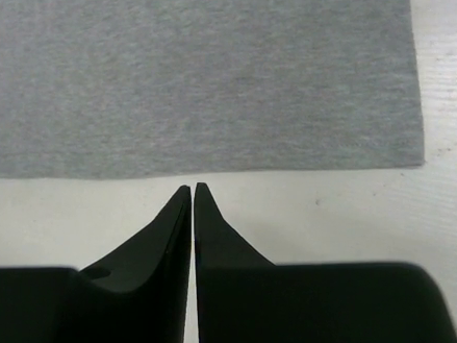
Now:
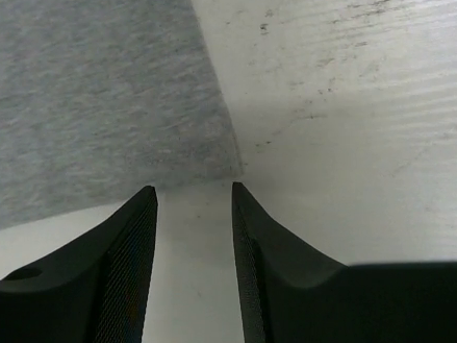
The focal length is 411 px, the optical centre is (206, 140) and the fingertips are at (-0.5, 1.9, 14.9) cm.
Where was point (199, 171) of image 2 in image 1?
[390, 157]
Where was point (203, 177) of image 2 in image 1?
[392, 162]
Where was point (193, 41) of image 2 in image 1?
[409, 65]
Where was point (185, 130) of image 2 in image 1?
[385, 127]
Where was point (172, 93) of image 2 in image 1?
[382, 98]
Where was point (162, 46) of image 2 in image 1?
[383, 65]
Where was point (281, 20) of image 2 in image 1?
out of view
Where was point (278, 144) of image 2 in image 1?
[456, 152]
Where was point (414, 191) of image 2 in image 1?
out of view
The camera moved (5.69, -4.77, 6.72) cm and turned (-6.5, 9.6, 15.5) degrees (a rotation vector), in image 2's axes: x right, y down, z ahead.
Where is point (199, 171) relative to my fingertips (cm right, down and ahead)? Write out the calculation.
Same point in image 1: (390, 157)
Lens distortion: small
Without the rotation = (390, 157) rotated by (6.5, -9.6, -15.5) degrees = (306, 73)
Parallax in x = 306 - 199 = 107 px
Pixels from centre = 306 - 206 = 100 px
Depth = (focal length * move right - pixels from centre * move ahead) / parallax = (411 * 5.69 - 100 * 6.72) / 107 = (2338.59 - 672) / 107 = 1666.59 / 107 = 15.6 cm
Right of the camera = (x - centre x) * depth / focal length = (199 - 206) * 15.6 / 411 = -0.3 cm
Down from the camera = (y - centre y) * depth / focal length = (171 - 140) * 15.6 / 411 = 1.2 cm
Offset = (right, down, depth) - fingertips = (-0.3, 1.2, 15.6) - (-0.5, 1.9, 14.9) = (0.2, -0.7, 0.7) cm
If I closed now, would that point be between the fingertips? maybe
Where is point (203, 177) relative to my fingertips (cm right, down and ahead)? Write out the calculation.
Same point in image 1: (392, 162)
Lens distortion: small
Without the rotation = (392, 162) rotated by (6.5, -9.6, -15.5) degrees = (309, 77)
Parallax in x = 309 - 203 = 106 px
Pixels from centre = 309 - 206 = 103 px
Depth = (focal length * move right - pixels from centre * move ahead) / parallax = (411 * 5.69 - 103 * 6.72) / 106 = (2338.59 - 692.16) / 106 = 1646.43 / 106 = 15.5 cm
Right of the camera = (x - centre x) * depth / focal length = (203 - 206) * 15.5 / 411 = -0.1 cm
Down from the camera = (y - centre y) * depth / focal length = (177 - 140) * 15.5 / 411 = 1.4 cm
Offset = (right, down, depth) - fingertips = (-0.1, 1.4, 15.5) - (-0.5, 1.9, 14.9) = (0.4, -0.5, 0.6) cm
If I closed now, would that point be between the fingertips? maybe
